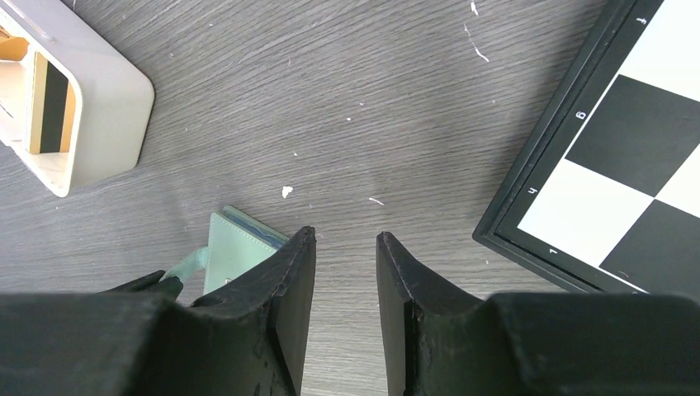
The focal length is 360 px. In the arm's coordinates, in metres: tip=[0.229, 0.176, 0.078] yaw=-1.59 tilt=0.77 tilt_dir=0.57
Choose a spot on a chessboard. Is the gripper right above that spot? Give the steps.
Chessboard: pixel (596, 216)
Spot straight below the gripper: (401, 201)
Error right in the picture: about 0.092 m
Error up in the picture: about 0.010 m (measured in the arm's xy plane; from this camera angle, the point appears below the landing spot)
Picture right, in the arm's axes = (cos(yaw), sin(yaw)) = (cos(-1.59), sin(-1.59)) = (-0.019, -1.000)
Picture up, in the arm's axes = (-sin(yaw), cos(yaw)) = (1.000, -0.019)
Move = error right * picture right + error up * picture up = 0.092 * (-0.019, -1.000) + 0.010 * (1.000, -0.019) = (0.008, -0.092) m
New position = tip + move = (0.229, 0.176) + (0.008, -0.092) = (0.237, 0.084) m
Length of the move = sqrt(0.008^2 + (-0.092)^2) = 0.092 m
Lined up (within 0.02 m)? 0.092 >= 0.02, so no
